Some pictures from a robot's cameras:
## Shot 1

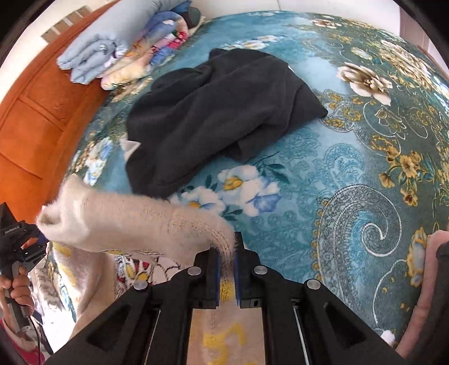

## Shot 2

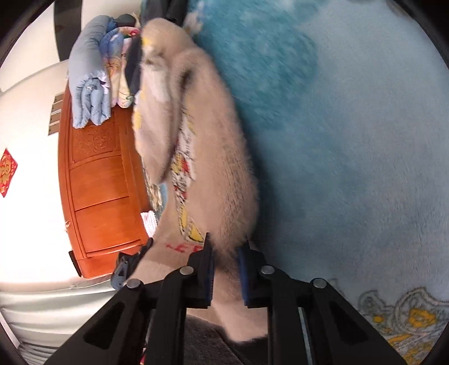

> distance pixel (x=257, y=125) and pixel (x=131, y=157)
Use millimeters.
1002 millimeters
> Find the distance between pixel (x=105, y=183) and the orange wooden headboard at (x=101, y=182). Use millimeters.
31 millimeters
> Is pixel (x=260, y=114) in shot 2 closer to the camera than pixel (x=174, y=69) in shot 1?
Yes
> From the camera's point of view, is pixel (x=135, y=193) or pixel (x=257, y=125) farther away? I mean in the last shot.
Pixel (x=135, y=193)
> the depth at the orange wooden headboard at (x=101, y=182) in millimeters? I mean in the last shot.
816 millimeters
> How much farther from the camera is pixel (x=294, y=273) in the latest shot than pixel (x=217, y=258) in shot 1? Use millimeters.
28 millimeters
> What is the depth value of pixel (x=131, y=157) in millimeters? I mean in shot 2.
917 millimeters
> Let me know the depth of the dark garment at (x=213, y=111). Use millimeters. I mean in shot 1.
286 millimeters
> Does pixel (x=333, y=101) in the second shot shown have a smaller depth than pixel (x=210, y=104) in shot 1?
Yes
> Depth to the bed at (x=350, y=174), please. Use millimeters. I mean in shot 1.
198 millimeters
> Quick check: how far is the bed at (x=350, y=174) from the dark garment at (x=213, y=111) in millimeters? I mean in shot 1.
250 millimeters
